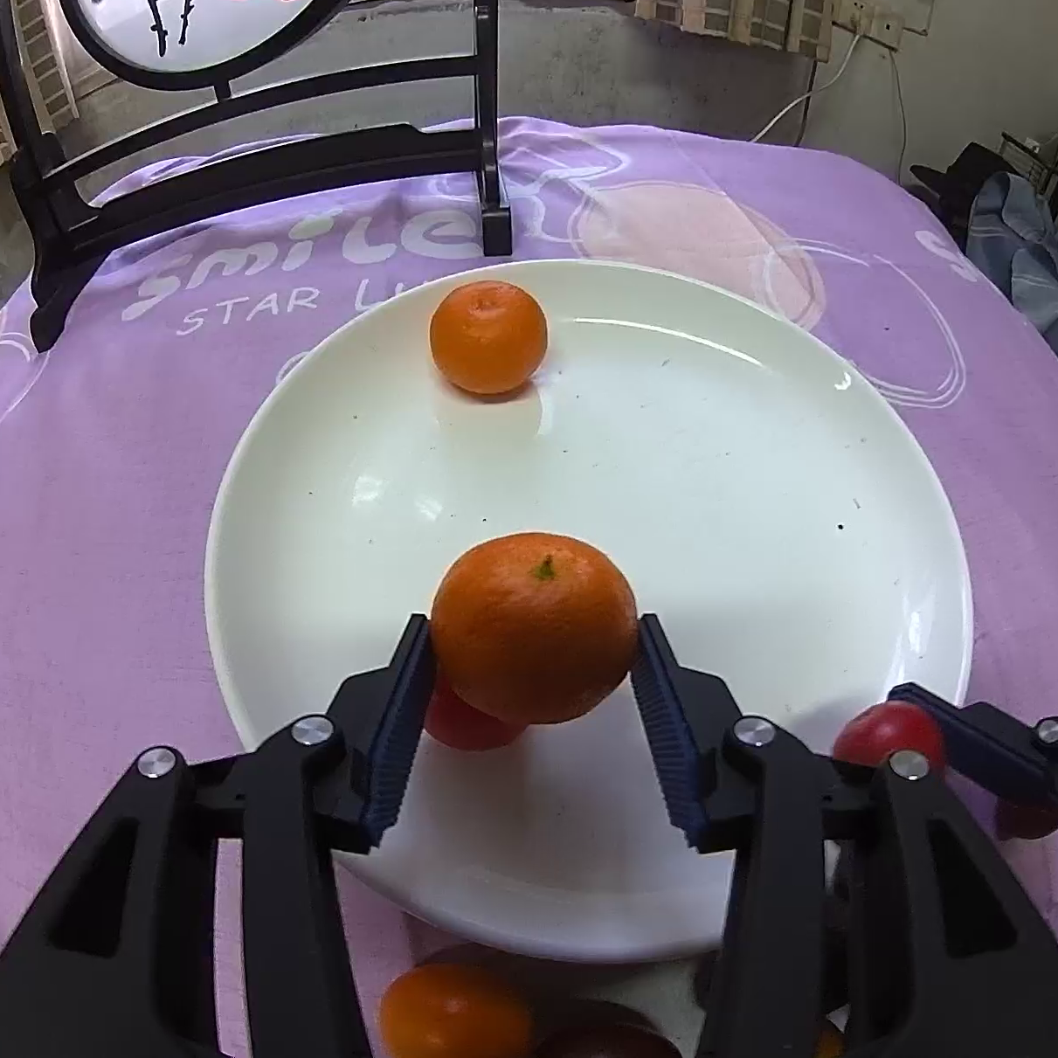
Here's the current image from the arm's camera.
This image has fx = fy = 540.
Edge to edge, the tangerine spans four centimetres.
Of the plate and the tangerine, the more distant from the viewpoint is the plate.
